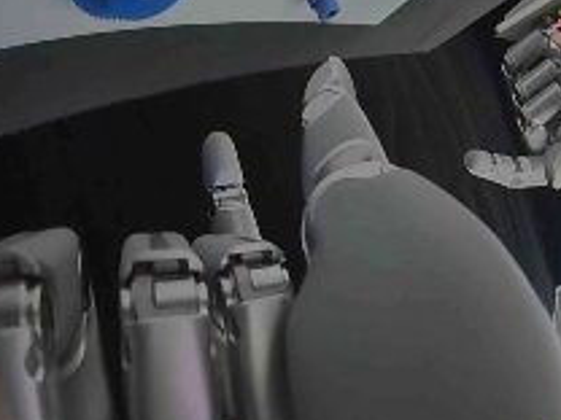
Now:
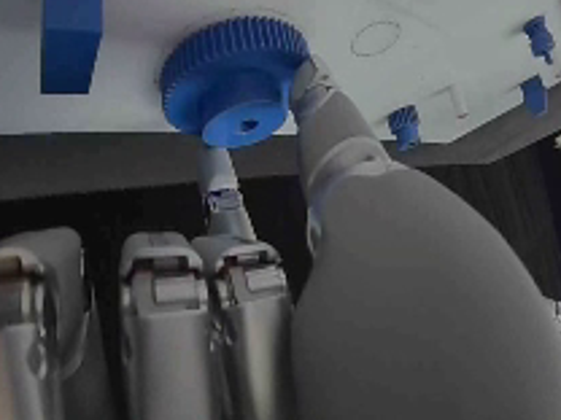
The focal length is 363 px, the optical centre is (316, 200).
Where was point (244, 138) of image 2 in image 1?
[153, 7]
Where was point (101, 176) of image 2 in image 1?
[27, 102]
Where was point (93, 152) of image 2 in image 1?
[14, 72]
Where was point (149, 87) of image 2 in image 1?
out of view
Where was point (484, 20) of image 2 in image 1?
out of view
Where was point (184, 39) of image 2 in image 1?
out of view
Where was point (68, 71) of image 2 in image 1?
out of view
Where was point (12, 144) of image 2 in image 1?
out of view
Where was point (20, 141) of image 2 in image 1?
out of view
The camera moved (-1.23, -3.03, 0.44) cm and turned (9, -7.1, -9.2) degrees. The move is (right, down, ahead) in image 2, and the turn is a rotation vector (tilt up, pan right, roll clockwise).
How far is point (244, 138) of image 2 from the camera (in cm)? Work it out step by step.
Match in image 1: (153, 7)
Lens distortion: too large to triangulate
Depth ≈ 13.9 cm
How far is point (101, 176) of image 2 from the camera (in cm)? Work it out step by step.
Match in image 1: (27, 102)
Lens distortion: too large to triangulate
Depth ≈ 18.9 cm
